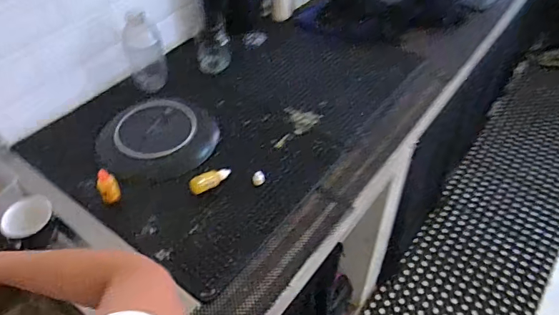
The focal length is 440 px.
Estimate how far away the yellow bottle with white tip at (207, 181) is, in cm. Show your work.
Endpoints: (189, 189), (231, 170)
Real span ~ 9.1 cm
Span in the image = sqrt((231 - 189)**2 + (189 - 170)**2) = 46 px
Distance = focal length * real span / span in the image = 440 * 9.1 / 46 = 87.0 cm
